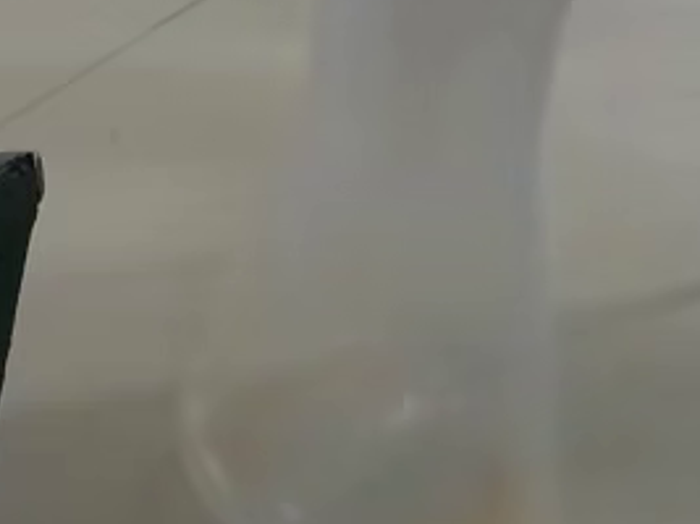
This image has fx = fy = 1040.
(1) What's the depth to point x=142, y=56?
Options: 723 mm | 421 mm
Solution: 421 mm
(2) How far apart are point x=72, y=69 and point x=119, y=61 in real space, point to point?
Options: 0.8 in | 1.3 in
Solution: 0.8 in
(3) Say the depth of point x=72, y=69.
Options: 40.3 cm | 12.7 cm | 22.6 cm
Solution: 40.3 cm
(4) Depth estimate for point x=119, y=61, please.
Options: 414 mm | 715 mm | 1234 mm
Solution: 414 mm
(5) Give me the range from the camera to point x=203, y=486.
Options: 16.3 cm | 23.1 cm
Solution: 23.1 cm
